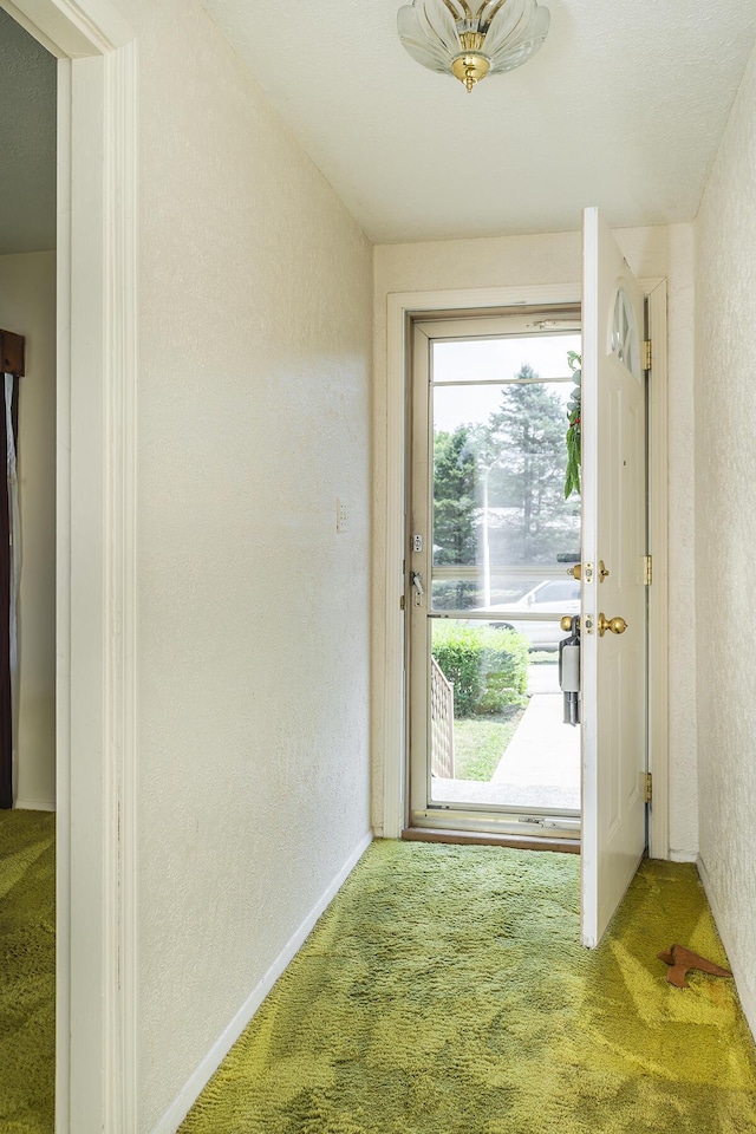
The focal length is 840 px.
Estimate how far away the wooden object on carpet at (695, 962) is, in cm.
221.5
